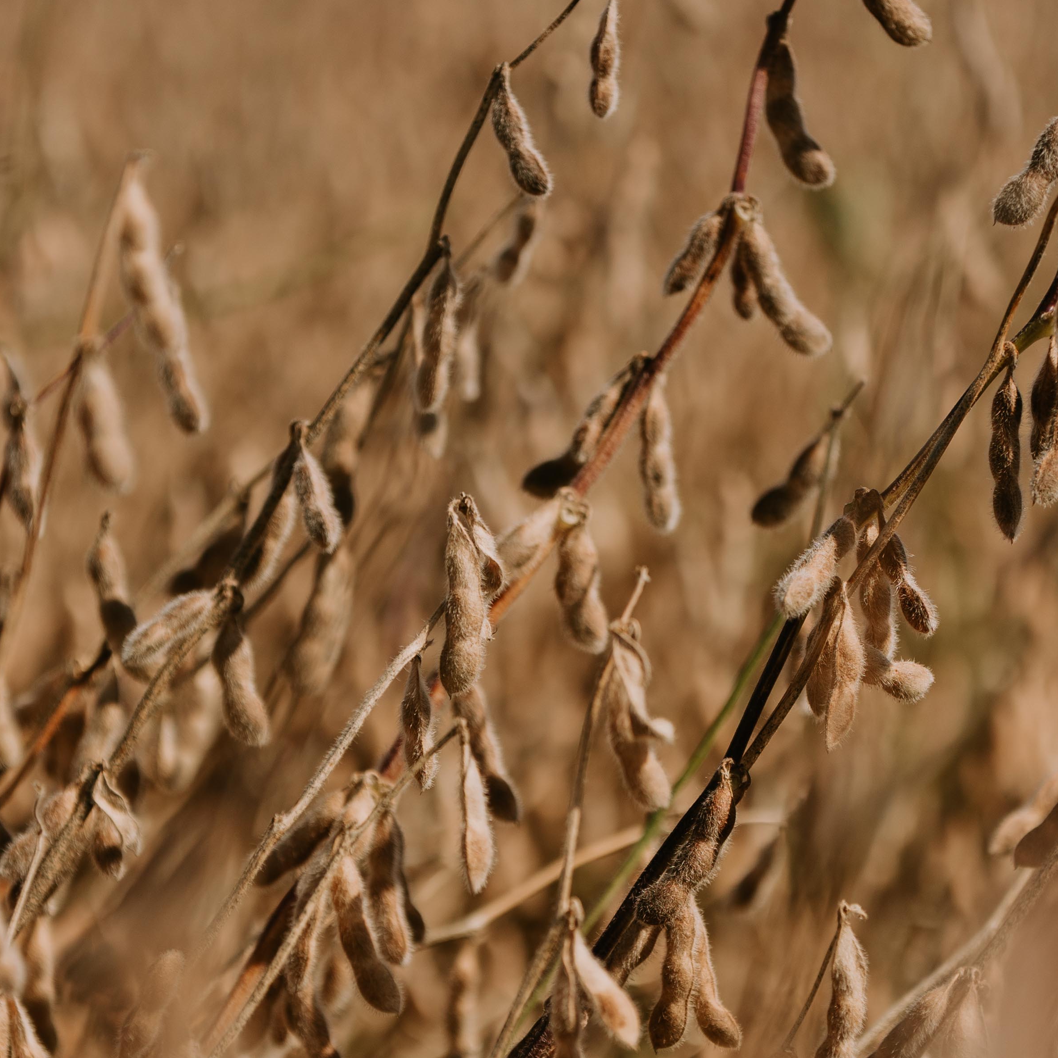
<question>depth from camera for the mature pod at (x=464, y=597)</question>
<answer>0.518 m.</answer>
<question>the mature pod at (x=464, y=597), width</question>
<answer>0.010 m.</answer>
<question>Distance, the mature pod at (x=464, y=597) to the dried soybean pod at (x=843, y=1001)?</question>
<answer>0.131 m.</answer>
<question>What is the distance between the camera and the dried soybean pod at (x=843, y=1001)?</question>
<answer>0.521 m.</answer>
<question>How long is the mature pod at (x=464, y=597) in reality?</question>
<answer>0.047 m.</answer>
